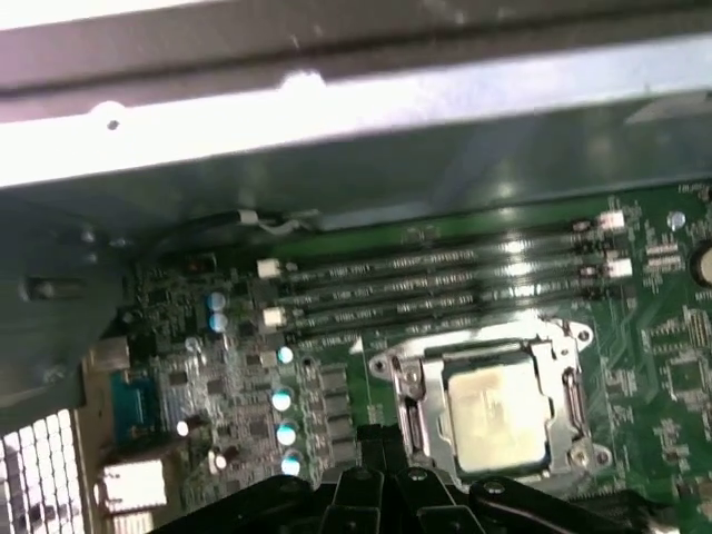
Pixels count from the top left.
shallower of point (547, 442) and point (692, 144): Point (692, 144).
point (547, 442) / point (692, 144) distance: 5.1 in.
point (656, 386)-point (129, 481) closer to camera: Point (129, 481).
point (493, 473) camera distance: 7.5 in.
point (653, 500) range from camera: 7.8 in.
